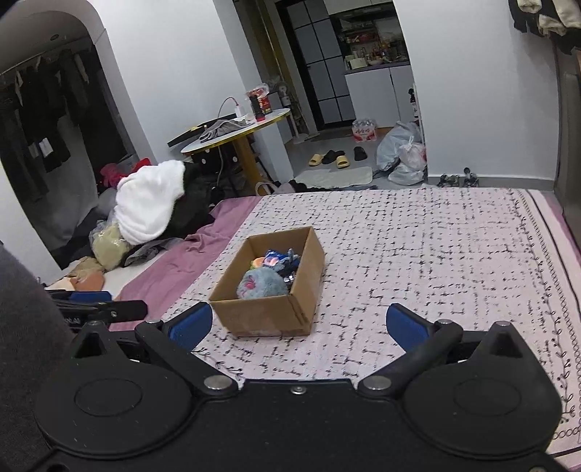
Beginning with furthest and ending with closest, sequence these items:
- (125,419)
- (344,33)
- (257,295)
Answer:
(344,33)
(257,295)
(125,419)

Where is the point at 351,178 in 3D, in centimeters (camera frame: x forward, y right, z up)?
(197.1, 39.8, 46.3)

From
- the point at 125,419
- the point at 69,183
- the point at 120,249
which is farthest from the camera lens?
the point at 69,183

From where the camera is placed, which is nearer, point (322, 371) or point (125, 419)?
point (125, 419)

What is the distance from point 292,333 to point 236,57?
192.2 cm

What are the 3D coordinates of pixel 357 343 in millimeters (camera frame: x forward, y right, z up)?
(386, 90, -158)

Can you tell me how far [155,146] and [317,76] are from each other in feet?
7.650

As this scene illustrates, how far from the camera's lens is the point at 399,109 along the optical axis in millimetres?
2397

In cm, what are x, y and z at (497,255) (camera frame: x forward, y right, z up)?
(43.3, 39.6, -3.2)

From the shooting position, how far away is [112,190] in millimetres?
2237

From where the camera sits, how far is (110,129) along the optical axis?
91.53 inches

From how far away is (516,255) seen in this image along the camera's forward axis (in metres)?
0.412

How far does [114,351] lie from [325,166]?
238.1 cm

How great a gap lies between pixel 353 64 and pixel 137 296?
9.097 ft

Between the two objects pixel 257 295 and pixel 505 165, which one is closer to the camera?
pixel 257 295

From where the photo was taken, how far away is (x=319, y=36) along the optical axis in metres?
2.627

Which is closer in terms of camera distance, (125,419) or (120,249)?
(125,419)

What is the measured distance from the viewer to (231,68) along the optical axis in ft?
5.318

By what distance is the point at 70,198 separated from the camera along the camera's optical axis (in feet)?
6.415

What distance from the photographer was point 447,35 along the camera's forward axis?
966mm

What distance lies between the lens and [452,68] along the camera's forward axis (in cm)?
107.9

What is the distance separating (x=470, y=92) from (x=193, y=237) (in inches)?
61.37

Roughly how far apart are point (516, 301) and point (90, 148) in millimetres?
3318
